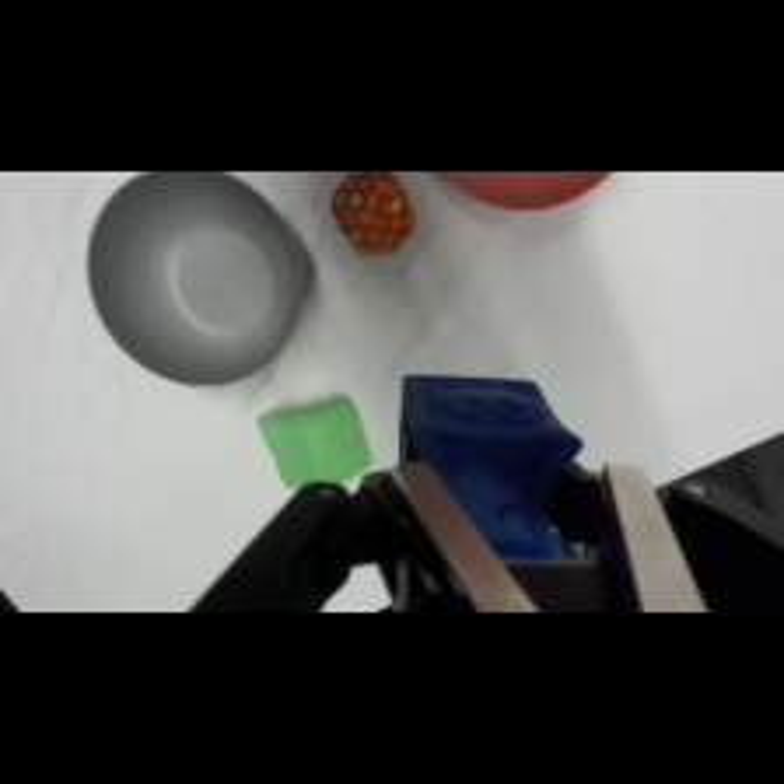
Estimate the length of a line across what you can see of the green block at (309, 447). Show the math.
Real span ≈ 9.0 cm
Edge pixels: (275, 457), (363, 433)
Span in pixels = √((363 − 275)² + (457 − 433)²) = 91 px
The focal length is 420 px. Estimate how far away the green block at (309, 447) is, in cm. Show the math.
Depth = focal length × real span ÷ span in pixels = 420 × 9.0 ÷ 91 = 41.5 cm
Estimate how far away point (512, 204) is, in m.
0.345
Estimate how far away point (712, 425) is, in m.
0.433
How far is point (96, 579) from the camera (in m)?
0.485
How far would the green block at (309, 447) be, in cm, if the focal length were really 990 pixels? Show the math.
Depth = focal length × real span ÷ span in pixels = 990 × 9.0 ÷ 91 = 97.9 cm
